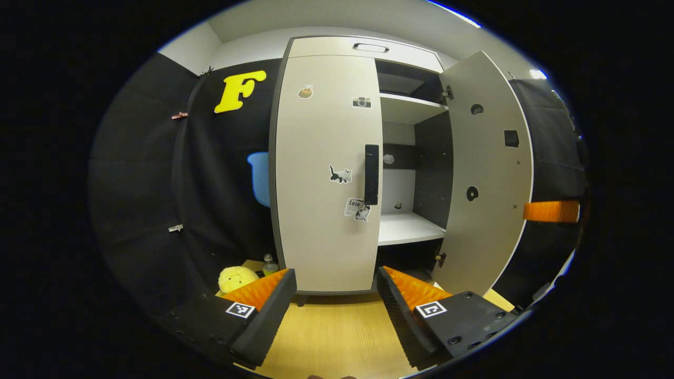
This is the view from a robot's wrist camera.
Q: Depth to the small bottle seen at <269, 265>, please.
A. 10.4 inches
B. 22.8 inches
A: B
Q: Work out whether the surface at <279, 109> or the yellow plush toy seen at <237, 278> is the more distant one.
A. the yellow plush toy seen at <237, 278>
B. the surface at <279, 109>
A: A
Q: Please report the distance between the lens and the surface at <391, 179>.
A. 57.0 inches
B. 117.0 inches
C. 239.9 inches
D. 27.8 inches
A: D
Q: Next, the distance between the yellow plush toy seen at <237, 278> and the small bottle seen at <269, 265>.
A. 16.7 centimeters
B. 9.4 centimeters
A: A
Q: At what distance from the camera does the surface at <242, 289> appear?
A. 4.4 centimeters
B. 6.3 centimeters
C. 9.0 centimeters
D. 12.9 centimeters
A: C
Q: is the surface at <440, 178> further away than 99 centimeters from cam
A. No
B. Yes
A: A
